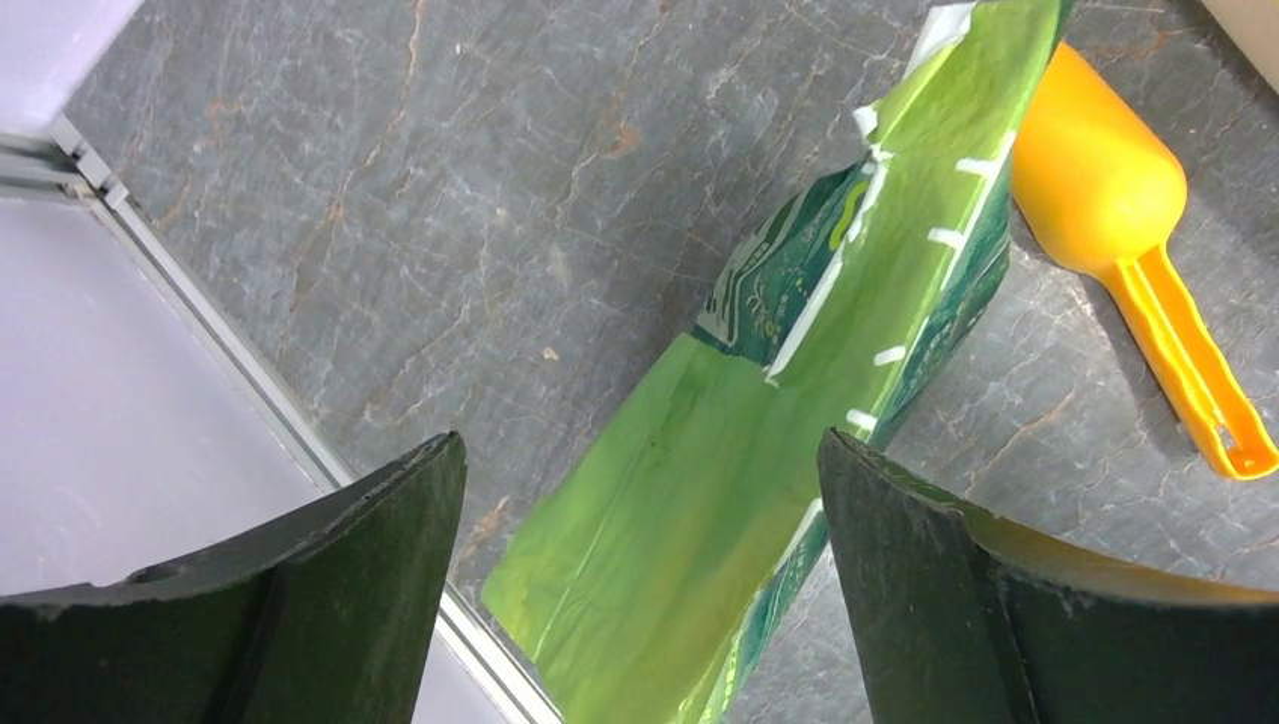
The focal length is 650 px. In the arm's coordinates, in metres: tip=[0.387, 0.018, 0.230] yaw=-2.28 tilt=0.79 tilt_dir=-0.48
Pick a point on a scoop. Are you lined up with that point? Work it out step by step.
Scoop: pixel (1098, 177)
Where the gripper would land if it went straight down: (688, 397)
Gap right in the image ≈ 0.163 m
Gap up in the image ≈ 0.086 m
Image right, in the arm's axes = (cos(yaw), sin(yaw)) = (cos(-2.28), sin(-2.28)) = (-0.651, -0.759)
Image up, in the arm's axes = (-sin(yaw), cos(yaw)) = (0.759, -0.651)
Move = gap right × image right + gap up × image up = 0.163 × (-0.651, -0.759) + 0.086 × (0.759, -0.651) = (-0.041, -0.180) m
Goal = tip + move = (0.387, 0.018) + (-0.041, -0.180) = (0.346, -0.162) m
Distance to move = √((-0.041)² + (-0.180)²) = 0.185 m
Lined up (within 0.02 m)? 0.185 ≥ 0.02, so no
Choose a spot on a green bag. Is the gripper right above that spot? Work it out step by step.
Green bag: pixel (650, 573)
Where the gripper would land if it went straight down: (688, 397)
Gap right in the image ≈ -0.007 m
Gap up in the image ≈ -0.051 m
Image right, in the arm's axes = (cos(yaw), sin(yaw)) = (cos(-2.28), sin(-2.28)) = (-0.651, -0.759)
Image up, in the arm's axes = (-sin(yaw), cos(yaw)) = (0.759, -0.651)
Move = gap right × image right + gap up × image up = -0.007 × (-0.651, -0.759) + (-0.051) × (0.759, -0.651) = (-0.034, 0.039) m
Goal = tip + move = (0.387, 0.018) + (-0.034, 0.039) = (0.353, 0.057) m
Distance to move = √((-0.034)² + 0.039²) = 0.052 m
Lined up (within 0.02 m)? 0.052 ≥ 0.02, so no
